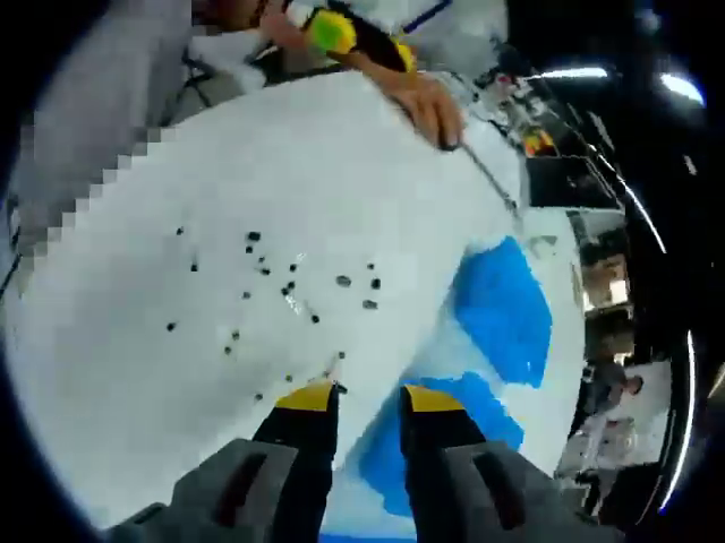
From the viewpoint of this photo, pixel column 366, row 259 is 197 mm away.
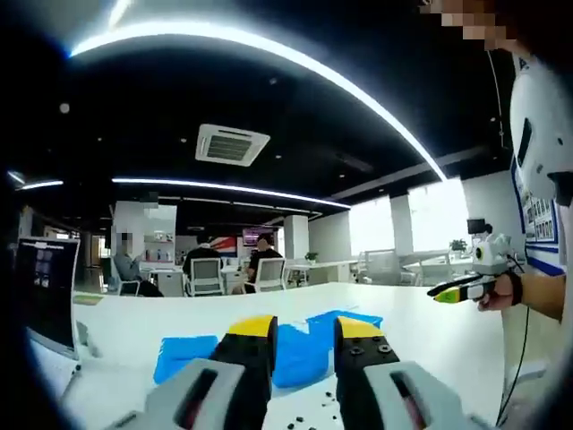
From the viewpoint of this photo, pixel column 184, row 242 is 4322 mm away.
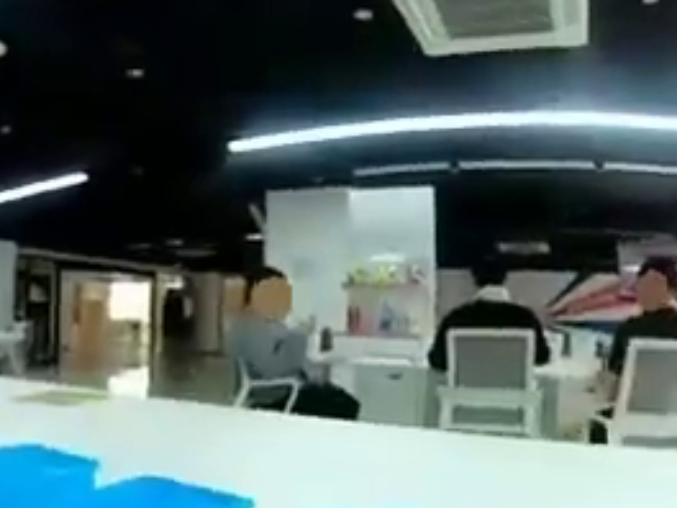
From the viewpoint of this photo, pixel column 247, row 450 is 790 mm away.
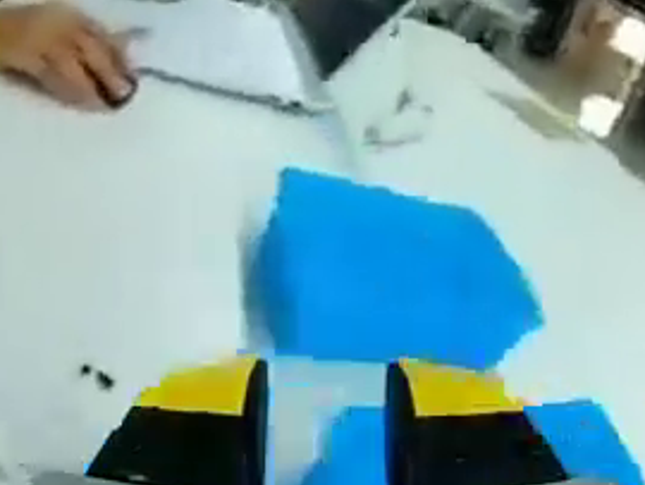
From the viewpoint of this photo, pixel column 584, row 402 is 244 mm away.
